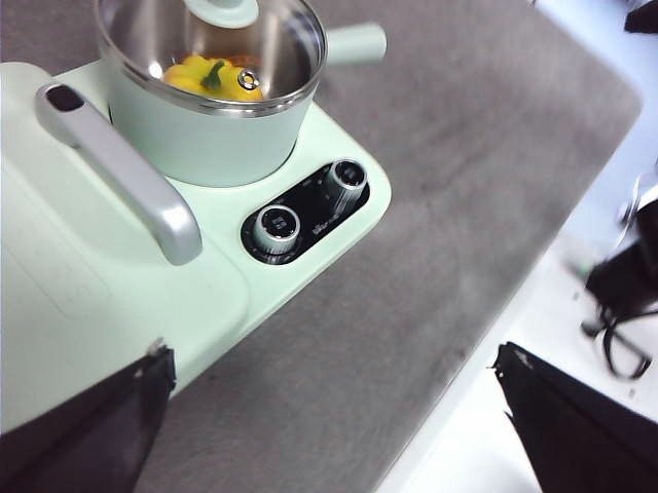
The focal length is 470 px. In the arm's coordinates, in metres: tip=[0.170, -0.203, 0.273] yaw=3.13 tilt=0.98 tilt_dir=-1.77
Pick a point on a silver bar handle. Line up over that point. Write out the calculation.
Silver bar handle: pixel (123, 169)
Going straight down, the gripper lands at: (244, 491)
Gap right in the picture ≈ -0.101 m
Gap up in the picture ≈ 0.152 m
Picture right, in the arm's axes = (cos(yaw), sin(yaw)) = (cos(3.13), sin(3.13)) = (-1.000, 0.012)
Picture up, in the arm's axes = (-sin(yaw), cos(yaw)) = (-0.012, -1.000)
Move = gap right * picture right + gap up * picture up = -0.101 * (-1.000, 0.012) + 0.152 * (-0.012, -1.000) = (0.099, -0.153) m
New position = tip + move = (0.170, -0.203) + (0.099, -0.153) = (0.269, -0.356) m
Length of the move = sqrt(0.099^2 + (-0.153)^2) = 0.182 m
Lined up before the move (within 0.02 m)? 0.182 >= 0.02, so no
